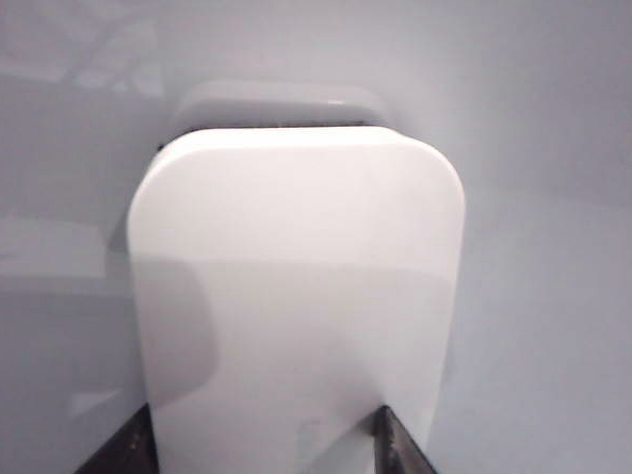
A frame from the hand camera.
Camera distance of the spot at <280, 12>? 8.9 centimeters
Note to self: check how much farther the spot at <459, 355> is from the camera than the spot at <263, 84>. 3.8 centimeters
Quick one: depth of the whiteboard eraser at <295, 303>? 9.3 centimeters
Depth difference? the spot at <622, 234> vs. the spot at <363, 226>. 3.3 centimeters
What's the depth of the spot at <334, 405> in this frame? 10.6 centimeters
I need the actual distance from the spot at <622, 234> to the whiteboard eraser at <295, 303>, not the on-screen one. 8.8 centimeters
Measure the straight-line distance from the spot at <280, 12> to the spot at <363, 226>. 4.2 centimeters
